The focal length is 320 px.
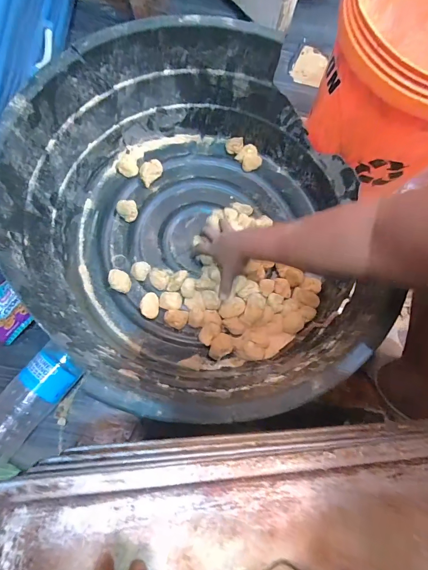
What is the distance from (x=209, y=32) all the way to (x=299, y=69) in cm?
34.1

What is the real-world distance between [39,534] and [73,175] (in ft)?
1.82

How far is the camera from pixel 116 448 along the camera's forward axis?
27.1cm

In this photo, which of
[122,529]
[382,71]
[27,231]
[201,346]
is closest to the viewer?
[122,529]

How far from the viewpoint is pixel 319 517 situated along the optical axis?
0.22 m

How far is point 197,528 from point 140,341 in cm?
39.8

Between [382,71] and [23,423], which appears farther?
[23,423]

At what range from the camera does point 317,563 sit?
218 mm

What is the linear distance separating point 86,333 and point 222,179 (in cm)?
42.9

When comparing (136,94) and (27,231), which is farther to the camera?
(136,94)

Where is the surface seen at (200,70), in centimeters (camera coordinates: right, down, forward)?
(-2.5, -39.7, 59.8)

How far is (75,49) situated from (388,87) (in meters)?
0.46

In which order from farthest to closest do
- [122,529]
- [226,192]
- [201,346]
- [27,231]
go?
[226,192]
[201,346]
[27,231]
[122,529]

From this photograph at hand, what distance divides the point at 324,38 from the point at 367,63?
0.53 m

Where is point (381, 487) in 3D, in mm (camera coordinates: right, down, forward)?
(119, 144, 234)

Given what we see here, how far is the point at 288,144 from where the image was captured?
0.68 metres

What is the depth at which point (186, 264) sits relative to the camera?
0.65 m

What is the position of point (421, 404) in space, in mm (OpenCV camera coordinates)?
(326, 188, 519)

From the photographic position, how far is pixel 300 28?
2.625 ft

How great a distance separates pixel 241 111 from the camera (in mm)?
660

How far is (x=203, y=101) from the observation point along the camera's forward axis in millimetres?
650

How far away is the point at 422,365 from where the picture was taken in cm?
51.9
